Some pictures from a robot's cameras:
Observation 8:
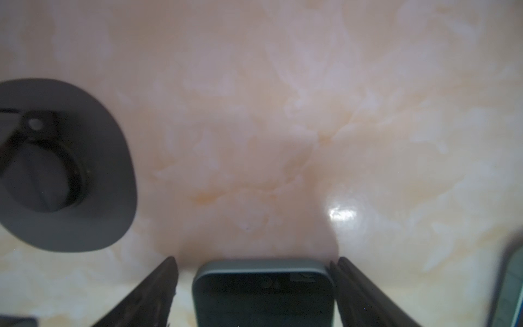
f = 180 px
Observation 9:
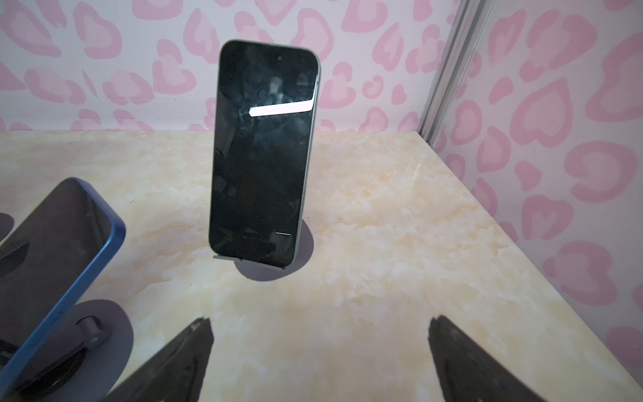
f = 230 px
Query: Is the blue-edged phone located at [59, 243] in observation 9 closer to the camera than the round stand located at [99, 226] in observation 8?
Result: no
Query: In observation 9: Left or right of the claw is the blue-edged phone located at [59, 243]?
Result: left
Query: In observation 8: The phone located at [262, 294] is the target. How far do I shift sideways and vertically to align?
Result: 0.2 inches right, 0.4 inches down
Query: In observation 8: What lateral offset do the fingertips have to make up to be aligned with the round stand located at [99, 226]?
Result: 3.2 inches left
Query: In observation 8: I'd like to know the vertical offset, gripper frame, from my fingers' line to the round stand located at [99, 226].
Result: 0.6 inches up
